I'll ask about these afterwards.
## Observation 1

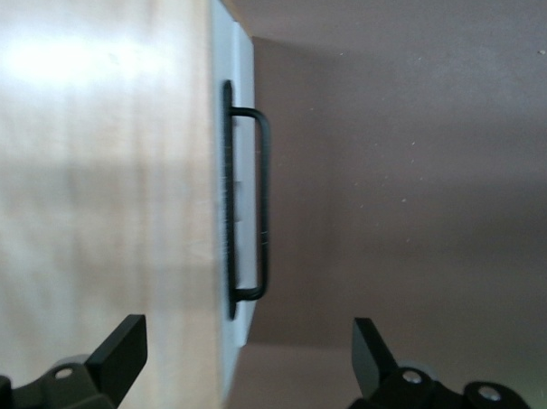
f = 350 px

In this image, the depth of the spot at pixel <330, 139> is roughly 429mm.
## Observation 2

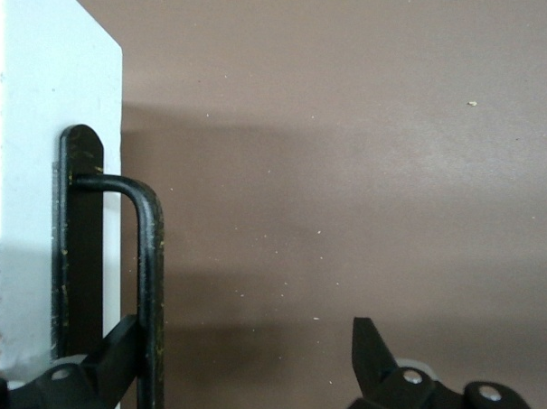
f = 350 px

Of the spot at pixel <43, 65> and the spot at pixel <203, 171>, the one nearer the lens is the spot at pixel <43, 65>.
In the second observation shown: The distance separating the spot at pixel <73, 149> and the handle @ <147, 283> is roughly 66mm.
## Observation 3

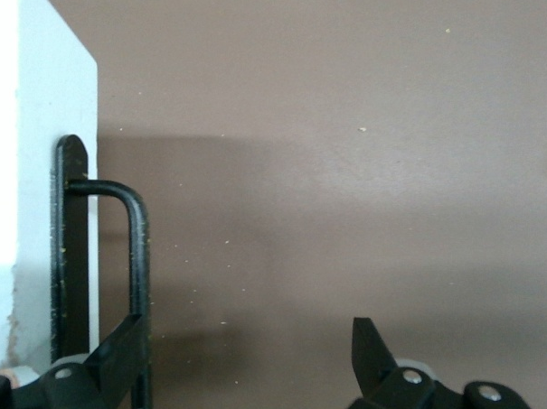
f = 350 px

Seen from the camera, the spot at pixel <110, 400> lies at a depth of 114mm.
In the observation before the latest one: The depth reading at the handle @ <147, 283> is 137mm.
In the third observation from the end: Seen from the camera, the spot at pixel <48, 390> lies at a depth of 97mm.
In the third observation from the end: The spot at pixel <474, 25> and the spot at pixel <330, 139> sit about 199mm from each other.
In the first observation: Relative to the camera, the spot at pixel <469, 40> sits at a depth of 391mm.
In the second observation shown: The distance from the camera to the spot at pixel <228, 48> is 300mm.
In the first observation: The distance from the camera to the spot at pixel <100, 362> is 114mm.
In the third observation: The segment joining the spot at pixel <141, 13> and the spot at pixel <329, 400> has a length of 390mm.
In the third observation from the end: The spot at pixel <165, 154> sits 235mm from the camera.
